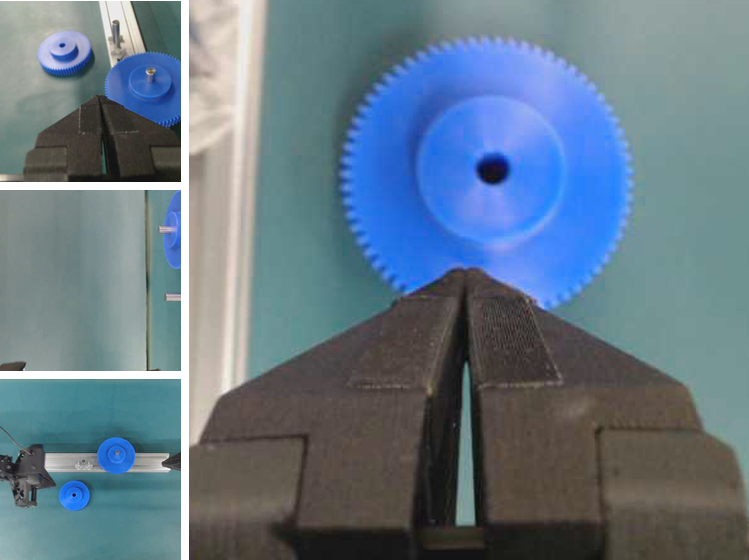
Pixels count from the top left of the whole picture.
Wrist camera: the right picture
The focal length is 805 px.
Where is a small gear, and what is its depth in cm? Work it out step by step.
Location: (487, 172)
Edge pixels: (344, 153), (632, 184)
Span in pixels = sqrt((632 - 344)^2 + (184 - 153)^2) = 290 px
Physical span ≈ 10.5 cm
Depth = focal length * physical span / span in pixels = 805 * 10.5 / 290 = 29.1 cm
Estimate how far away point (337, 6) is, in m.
0.305
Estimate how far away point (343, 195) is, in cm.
29.5
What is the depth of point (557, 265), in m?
0.286
